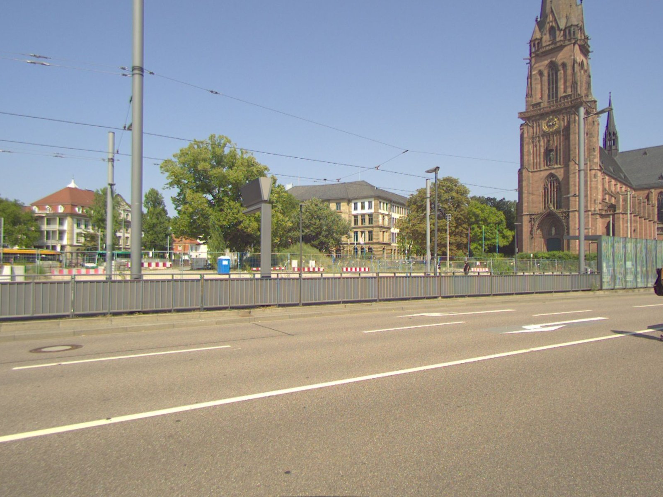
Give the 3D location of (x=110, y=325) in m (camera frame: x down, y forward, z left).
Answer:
(1.61, 8.82, 4.83)

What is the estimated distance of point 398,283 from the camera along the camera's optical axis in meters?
13.9

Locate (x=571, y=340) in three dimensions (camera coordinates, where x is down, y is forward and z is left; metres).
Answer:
(1.55, 7.19, -4.19)

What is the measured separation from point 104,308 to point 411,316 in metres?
7.44

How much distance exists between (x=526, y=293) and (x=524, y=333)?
10.5m

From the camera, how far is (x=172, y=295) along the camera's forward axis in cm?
1010

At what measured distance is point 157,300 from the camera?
9936mm

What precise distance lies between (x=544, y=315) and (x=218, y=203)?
6140cm

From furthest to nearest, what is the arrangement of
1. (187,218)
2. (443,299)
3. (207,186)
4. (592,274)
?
1. (207,186)
2. (187,218)
3. (592,274)
4. (443,299)

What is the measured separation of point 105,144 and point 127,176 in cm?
1077

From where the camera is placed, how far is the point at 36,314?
8801mm

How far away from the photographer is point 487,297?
15417mm

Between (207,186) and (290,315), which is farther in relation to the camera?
(207,186)

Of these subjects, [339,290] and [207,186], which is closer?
[339,290]

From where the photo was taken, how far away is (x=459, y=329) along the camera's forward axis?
8375mm

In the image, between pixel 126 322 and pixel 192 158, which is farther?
pixel 192 158

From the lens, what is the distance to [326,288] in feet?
41.0

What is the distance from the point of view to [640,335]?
306 inches

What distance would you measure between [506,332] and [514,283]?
10.3 meters

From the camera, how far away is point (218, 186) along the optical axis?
66.3 meters

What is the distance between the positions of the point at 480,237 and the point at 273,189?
40485mm

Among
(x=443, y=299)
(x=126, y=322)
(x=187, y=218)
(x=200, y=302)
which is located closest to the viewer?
(x=126, y=322)

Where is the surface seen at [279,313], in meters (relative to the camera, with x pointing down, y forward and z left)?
(1.70, 10.98, 1.40)
